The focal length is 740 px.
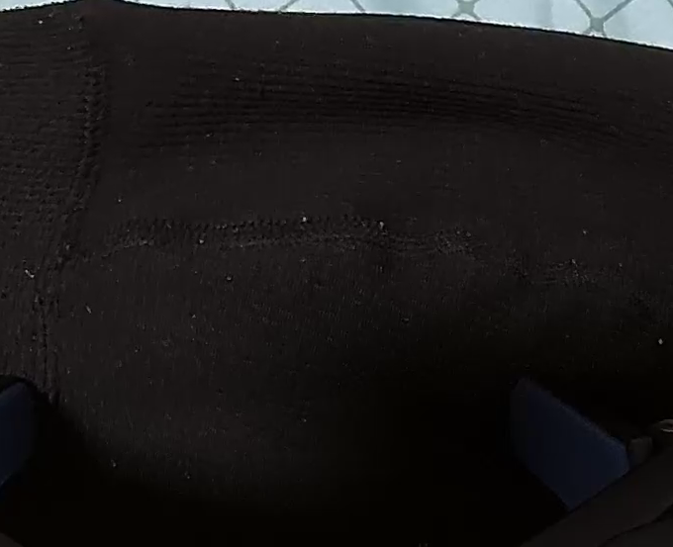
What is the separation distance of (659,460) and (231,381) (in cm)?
8.1

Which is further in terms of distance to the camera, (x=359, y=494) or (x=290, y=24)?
(x=290, y=24)

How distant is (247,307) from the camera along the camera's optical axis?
0.145 meters

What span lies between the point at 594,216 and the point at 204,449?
0.095 m

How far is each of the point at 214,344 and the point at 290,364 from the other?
0.051ft

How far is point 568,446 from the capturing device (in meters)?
0.114

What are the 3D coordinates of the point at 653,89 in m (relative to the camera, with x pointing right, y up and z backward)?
(0.080, 0.044, -0.167)

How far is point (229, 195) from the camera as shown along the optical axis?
0.154m

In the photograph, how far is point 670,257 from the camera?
15.0 centimetres

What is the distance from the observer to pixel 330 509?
0.444 ft

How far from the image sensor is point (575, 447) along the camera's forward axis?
0.111m

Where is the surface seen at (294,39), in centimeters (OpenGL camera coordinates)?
(-1.0, 5.6, -16.8)

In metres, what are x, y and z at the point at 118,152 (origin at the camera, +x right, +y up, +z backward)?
(-0.048, 0.027, -0.156)

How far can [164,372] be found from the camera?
0.140 meters

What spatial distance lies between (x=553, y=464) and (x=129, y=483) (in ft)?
0.252

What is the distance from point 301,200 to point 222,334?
3.3 centimetres

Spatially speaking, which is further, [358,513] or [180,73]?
[180,73]

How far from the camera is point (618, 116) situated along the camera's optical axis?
16.4cm

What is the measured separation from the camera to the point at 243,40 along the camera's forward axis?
166mm

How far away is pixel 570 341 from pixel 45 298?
109 millimetres
